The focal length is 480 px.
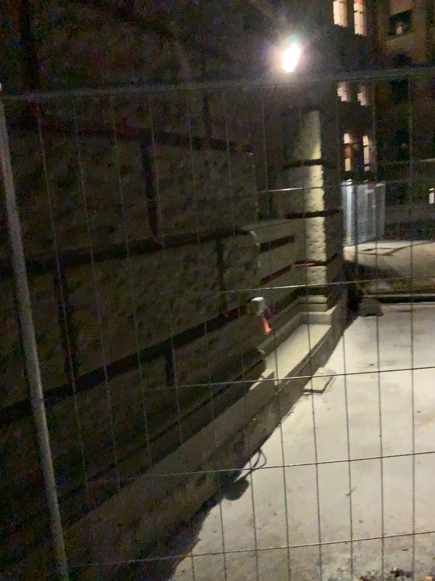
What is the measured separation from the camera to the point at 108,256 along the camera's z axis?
215cm

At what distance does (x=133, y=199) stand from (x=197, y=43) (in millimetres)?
1116

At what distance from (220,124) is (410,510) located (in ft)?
7.70

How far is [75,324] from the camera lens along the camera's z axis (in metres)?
1.91

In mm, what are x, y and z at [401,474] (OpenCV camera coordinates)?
(1031, 1061, 2699)

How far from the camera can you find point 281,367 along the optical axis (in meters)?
3.79

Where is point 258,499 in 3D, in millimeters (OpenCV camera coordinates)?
(219, 1126, 2533)

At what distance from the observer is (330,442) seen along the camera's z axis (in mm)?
3166

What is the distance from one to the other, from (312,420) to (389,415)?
118 centimetres

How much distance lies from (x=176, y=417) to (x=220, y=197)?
1425 millimetres

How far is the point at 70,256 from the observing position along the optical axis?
1945 millimetres

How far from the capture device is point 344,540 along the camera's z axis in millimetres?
2252

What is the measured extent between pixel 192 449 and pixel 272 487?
0.48 m

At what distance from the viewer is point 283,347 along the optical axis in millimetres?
4188

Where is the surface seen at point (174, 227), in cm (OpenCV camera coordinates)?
(-21, -29, 244)

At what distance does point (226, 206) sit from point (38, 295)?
142 centimetres

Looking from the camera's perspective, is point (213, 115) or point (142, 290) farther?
point (213, 115)

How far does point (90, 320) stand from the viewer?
1.92m

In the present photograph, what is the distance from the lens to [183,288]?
2.53m
